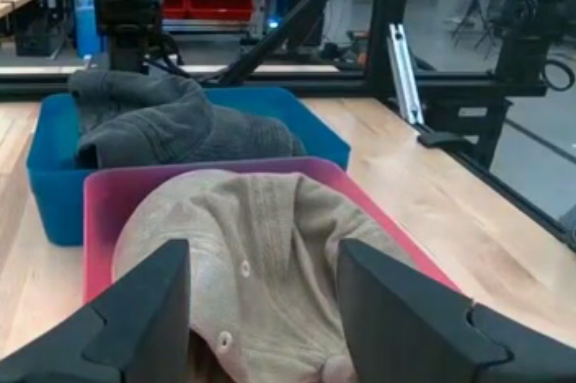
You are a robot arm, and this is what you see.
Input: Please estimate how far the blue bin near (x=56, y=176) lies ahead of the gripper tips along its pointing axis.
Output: approx. 26.3 centimetres
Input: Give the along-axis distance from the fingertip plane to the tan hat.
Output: approx. 14.4 centimetres
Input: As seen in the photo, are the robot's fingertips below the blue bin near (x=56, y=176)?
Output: yes
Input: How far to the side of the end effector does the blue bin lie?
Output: 12.9 centimetres to the left
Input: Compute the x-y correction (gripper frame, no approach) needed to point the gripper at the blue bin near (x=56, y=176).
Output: 12.9 centimetres to the left, 7.7 centimetres down
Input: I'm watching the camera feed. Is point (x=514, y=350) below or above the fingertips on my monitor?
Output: below
